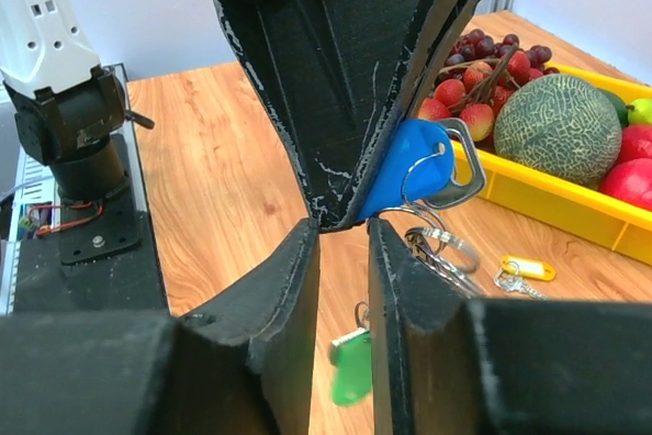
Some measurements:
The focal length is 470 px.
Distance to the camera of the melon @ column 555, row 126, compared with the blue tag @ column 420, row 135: farther.
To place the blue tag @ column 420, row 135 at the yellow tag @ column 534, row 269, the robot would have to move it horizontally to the right in the image.
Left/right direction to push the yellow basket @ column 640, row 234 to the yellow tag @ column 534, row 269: left.
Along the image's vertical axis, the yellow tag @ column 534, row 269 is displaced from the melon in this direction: down.
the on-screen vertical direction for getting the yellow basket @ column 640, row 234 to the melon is up
